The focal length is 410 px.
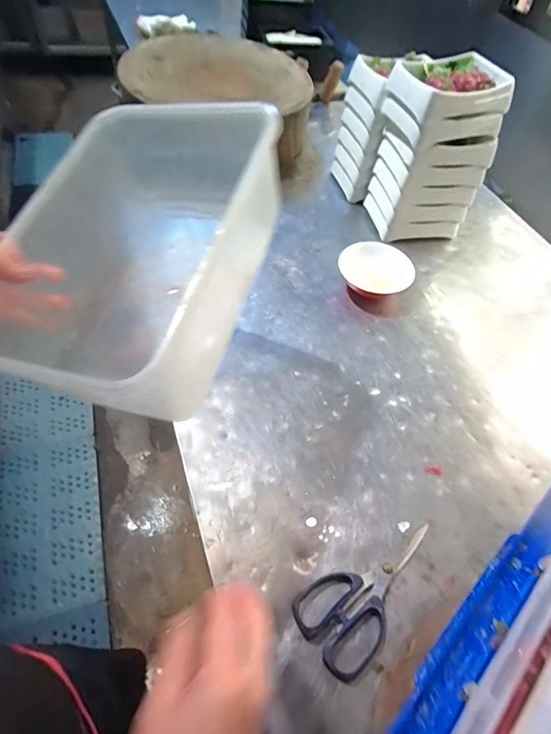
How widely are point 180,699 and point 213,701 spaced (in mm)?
19

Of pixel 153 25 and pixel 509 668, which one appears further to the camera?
pixel 153 25

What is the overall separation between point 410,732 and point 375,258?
602 millimetres

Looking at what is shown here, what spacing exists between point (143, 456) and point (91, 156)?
1001mm

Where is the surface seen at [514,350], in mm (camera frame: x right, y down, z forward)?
(384, -27, 664)

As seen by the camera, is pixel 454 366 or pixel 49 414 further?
pixel 49 414

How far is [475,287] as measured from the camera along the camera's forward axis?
0.741 meters

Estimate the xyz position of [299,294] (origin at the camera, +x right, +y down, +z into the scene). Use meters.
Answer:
(0.040, -0.120, 0.685)

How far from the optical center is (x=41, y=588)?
3.494 feet

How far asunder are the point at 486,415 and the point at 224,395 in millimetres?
357

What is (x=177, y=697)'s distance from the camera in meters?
0.233

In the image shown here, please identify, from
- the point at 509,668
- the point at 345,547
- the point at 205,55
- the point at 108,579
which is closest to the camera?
the point at 509,668

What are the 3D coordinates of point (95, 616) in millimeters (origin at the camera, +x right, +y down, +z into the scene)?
(-452, 629, 1041)

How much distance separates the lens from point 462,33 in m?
1.412

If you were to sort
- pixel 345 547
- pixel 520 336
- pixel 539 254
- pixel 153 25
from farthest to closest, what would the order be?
pixel 153 25 > pixel 539 254 > pixel 520 336 > pixel 345 547

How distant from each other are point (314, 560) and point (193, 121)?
478mm

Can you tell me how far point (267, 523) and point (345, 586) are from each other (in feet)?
0.338

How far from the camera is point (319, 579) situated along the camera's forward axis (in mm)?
433

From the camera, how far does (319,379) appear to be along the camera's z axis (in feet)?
1.919

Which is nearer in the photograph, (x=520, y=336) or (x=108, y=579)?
(x=520, y=336)

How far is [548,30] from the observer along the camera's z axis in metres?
1.362

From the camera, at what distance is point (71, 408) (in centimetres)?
131.3

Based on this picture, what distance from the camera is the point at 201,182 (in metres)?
0.501
